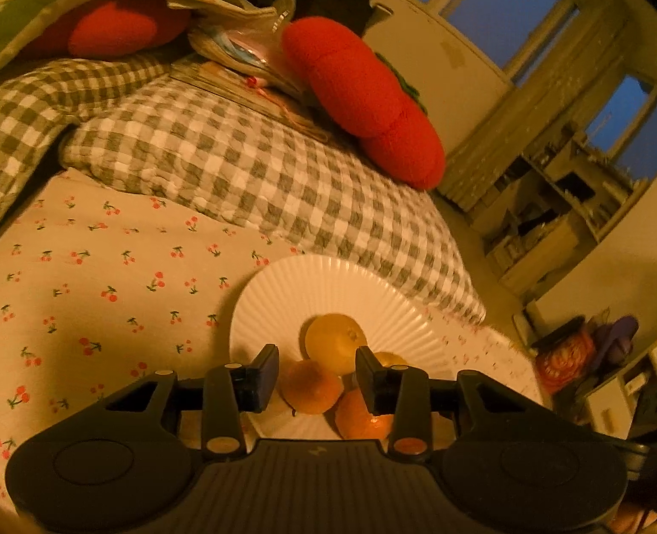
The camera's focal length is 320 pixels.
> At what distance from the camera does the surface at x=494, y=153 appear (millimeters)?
The depth is 1888 millimeters.
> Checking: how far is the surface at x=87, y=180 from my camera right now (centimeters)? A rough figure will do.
Somewhere near 23 centimeters.
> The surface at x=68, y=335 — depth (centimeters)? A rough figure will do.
Roughly 15 centimeters.
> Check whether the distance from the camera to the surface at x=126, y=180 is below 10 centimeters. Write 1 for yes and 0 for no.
0
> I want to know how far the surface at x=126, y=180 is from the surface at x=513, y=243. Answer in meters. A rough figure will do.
It comes to 2.04 meters.
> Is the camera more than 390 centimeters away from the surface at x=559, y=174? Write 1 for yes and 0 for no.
0
